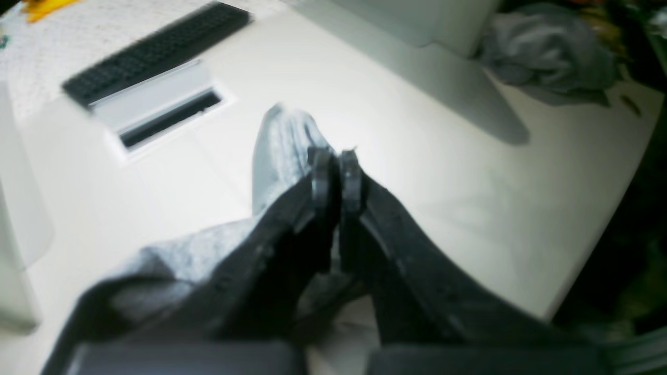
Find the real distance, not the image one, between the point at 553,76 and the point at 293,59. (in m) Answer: 0.583 m.
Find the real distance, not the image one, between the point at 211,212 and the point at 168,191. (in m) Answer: 0.093 m.
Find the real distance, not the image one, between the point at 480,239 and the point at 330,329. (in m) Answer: 0.263 m.
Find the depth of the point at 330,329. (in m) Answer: 0.369 m.
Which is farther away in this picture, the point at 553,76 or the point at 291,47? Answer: The point at 291,47.
